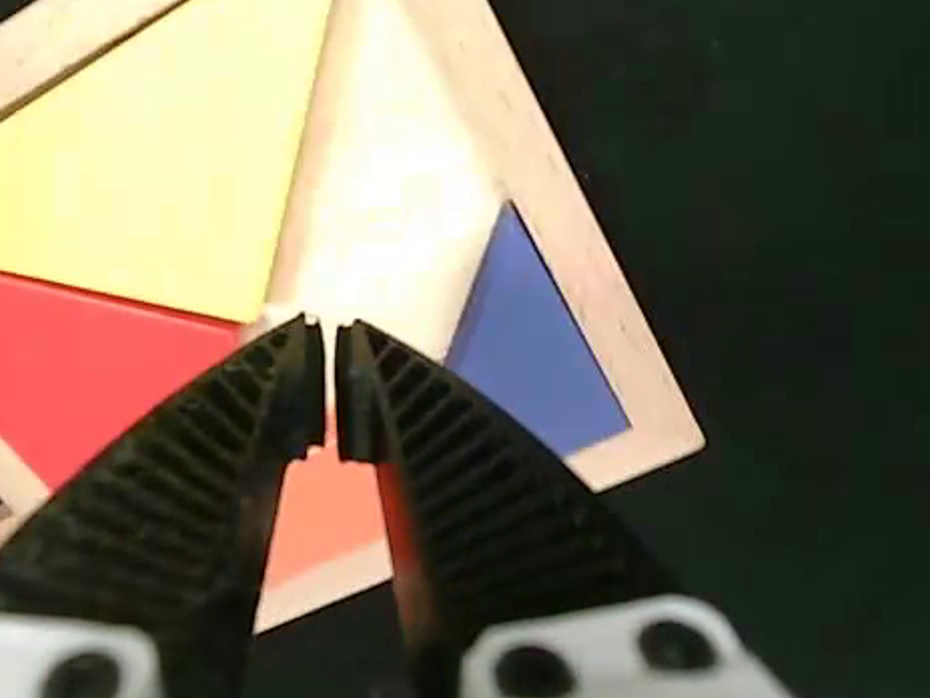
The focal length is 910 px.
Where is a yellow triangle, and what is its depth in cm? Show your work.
Pixel: (135, 183)
Endpoints: (93, 63), (255, 314)
Size in the image = √((255 − 93)² + (314 − 63)²) = 299 px
Actual size ≈ 4.9 cm
Depth = focal length × actual size ÷ size in the image = 910 × 4.9 ÷ 299 = 14.9 cm
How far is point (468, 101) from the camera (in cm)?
14.7
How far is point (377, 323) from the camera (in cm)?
16.3
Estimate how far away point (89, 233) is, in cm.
15.0
